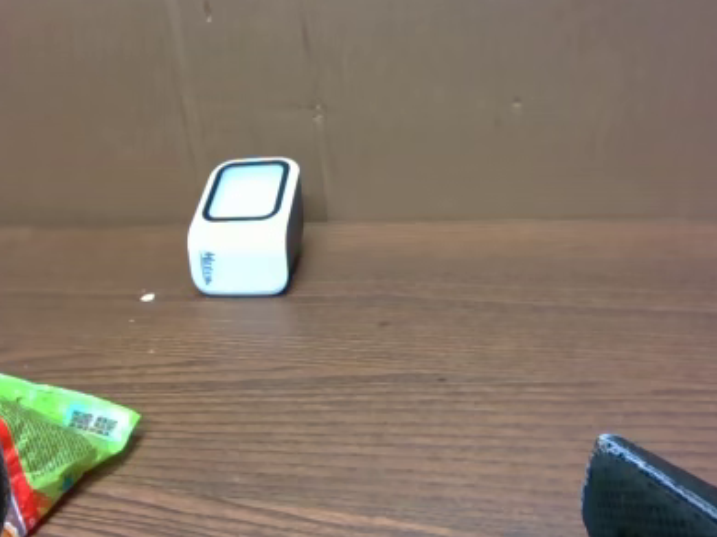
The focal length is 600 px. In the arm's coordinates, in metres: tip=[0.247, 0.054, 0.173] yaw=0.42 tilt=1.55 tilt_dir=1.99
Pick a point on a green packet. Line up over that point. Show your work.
Green packet: at (59, 427)
Spot straight below the gripper: below the picture
Error right in the picture ≈ -0.162 m
Error up in the picture ≈ 0.204 m
Picture right, in the arm's axes = (cos(yaw), sin(yaw)) = (cos(0.42), sin(0.42)) = (0.913, 0.408)
Picture up, in the arm's axes = (-sin(yaw), cos(yaw)) = (-0.408, 0.913)
Move = error right * picture right + error up * picture up = -0.162 * (0.913, 0.408) + 0.204 * (-0.408, 0.913) = (-0.231, 0.120) m
New position = tip + move = (0.247, 0.054) + (-0.231, 0.120) = (0.016, 0.174) m
Length of the move = sqrt((-0.231)^2 + 0.120^2) = 0.260 m
Lined up before moving (within 0.02 m)? 0.260 >= 0.02, so no
